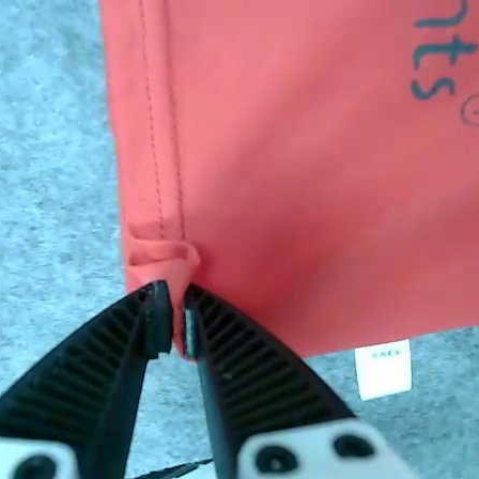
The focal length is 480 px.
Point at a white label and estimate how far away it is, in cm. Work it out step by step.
Position in the image: (385, 367)
Edge pixels: (356, 375), (410, 365)
Span in pixels = sqrt((410 - 356)^2 + (375 - 365)^2) = 55 px
True span ≈ 2.2 cm
Distance from the camera = focal length * true span / span in pixels = 480 * 2.2 / 55 = 19.2 cm
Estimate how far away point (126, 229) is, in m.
0.149
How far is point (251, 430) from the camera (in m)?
0.082
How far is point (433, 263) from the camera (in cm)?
15.8
